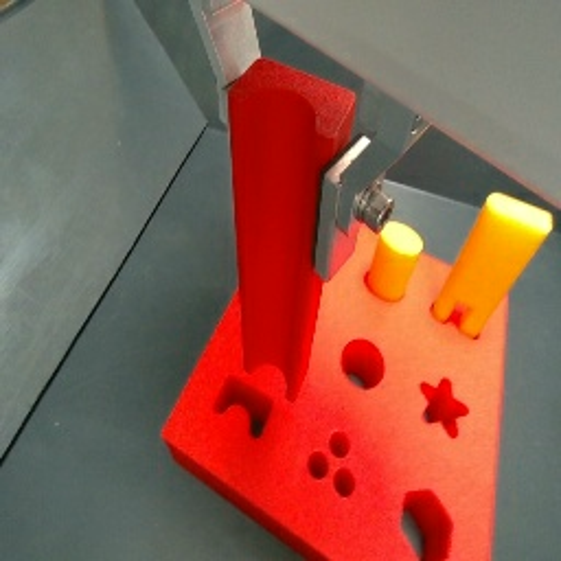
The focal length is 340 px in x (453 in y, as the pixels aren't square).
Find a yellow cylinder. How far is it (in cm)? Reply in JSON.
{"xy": [397, 250], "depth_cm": 27.9}
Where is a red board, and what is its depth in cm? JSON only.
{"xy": [334, 470], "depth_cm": 24.4}
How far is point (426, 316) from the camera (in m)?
0.308
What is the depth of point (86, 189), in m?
0.372
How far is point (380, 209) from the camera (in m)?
0.109
